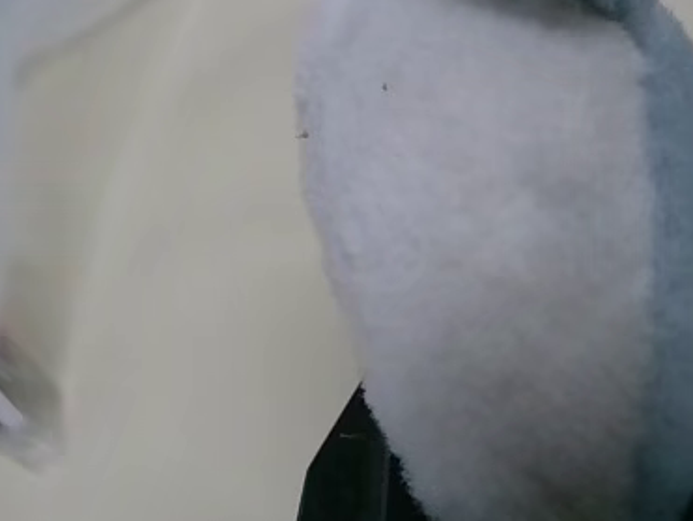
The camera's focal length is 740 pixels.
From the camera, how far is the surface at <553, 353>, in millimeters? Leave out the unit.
56
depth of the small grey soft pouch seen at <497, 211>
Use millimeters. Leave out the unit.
58
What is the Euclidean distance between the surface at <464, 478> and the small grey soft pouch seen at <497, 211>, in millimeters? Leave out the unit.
22
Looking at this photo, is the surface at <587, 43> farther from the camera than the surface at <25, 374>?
No
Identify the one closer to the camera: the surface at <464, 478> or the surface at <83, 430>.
surface at <464, 478>
